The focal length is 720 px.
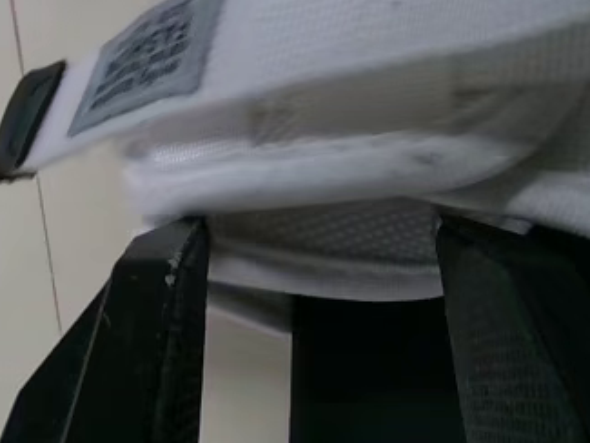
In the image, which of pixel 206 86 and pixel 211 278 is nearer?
pixel 206 86

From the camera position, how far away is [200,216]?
3.91 inches

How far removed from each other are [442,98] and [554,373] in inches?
1.16

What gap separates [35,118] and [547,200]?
92 mm

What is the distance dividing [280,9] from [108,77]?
0.038 m

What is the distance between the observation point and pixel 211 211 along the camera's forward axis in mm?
98

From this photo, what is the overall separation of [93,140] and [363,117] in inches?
1.84

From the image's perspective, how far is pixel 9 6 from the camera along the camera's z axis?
299mm

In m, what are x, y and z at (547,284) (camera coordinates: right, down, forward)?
(0.026, 0.006, 0.075)

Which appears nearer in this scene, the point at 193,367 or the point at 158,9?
the point at 193,367

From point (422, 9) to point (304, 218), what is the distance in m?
0.040

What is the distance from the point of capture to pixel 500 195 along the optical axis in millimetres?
82

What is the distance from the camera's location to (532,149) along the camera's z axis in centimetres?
7.9

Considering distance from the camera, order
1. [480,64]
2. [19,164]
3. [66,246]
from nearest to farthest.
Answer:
[480,64], [19,164], [66,246]

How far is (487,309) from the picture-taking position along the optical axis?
0.264 ft

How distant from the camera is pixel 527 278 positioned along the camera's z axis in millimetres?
75

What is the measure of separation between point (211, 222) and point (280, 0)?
34mm

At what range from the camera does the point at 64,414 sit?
6.2 cm

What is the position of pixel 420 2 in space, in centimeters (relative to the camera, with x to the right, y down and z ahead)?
(1.3, -2.3, 7.4)

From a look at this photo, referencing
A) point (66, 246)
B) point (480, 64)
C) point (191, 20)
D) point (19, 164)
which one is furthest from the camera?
point (66, 246)

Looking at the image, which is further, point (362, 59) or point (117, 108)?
point (117, 108)

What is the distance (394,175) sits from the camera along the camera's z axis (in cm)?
8.0

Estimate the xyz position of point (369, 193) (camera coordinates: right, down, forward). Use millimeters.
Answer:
(8, -3, 82)
